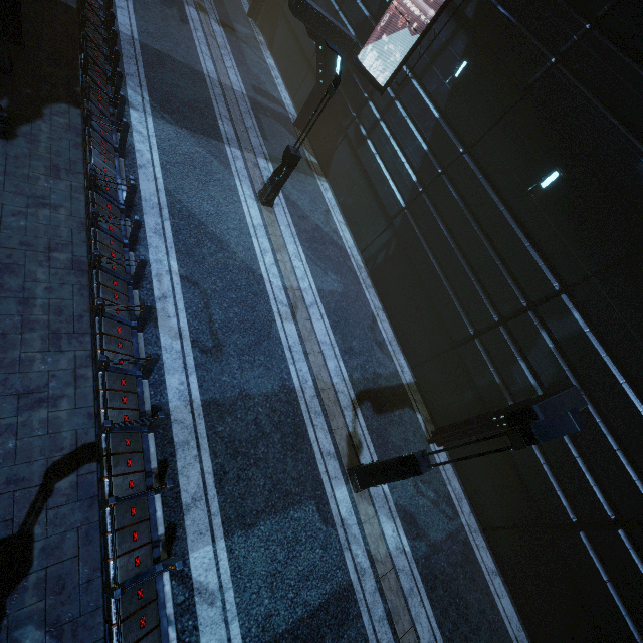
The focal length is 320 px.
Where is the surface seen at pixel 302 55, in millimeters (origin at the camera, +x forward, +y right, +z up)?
(19344, -1118, 15989)

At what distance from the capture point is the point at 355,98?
15.7 meters

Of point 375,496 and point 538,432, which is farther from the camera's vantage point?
point 375,496

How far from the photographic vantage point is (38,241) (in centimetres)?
741

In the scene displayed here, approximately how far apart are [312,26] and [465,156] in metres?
9.57

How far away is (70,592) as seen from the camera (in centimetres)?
511

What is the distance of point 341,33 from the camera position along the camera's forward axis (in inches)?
588

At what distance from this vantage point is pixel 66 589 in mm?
5102

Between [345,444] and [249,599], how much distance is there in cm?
424

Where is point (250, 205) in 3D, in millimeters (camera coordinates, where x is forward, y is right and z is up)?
(12570, -2769, 4537)

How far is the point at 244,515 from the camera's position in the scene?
23.2 feet

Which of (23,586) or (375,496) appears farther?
(375,496)

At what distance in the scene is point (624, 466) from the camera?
8.26 metres

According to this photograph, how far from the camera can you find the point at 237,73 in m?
17.5

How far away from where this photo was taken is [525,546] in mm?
10125

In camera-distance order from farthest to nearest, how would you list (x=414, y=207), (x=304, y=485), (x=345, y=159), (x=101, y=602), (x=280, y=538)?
(x=345, y=159)
(x=414, y=207)
(x=304, y=485)
(x=280, y=538)
(x=101, y=602)

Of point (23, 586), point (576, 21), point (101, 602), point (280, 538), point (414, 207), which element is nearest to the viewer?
point (23, 586)

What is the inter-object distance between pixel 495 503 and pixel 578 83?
42.8 ft

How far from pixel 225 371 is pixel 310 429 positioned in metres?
2.92

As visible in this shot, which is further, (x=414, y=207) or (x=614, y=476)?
(x=414, y=207)

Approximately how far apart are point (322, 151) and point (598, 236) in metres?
13.8

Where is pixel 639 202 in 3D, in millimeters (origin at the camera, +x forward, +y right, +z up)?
(8094, 8005, 2997)

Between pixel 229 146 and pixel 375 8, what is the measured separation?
9.72 meters
